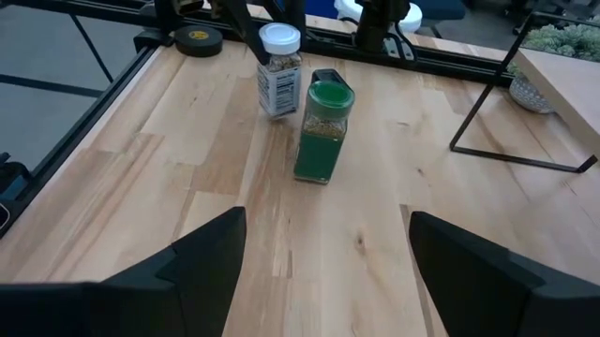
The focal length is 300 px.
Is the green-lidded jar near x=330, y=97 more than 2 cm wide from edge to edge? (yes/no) Yes.
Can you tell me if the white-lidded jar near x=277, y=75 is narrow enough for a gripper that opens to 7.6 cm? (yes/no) Yes.
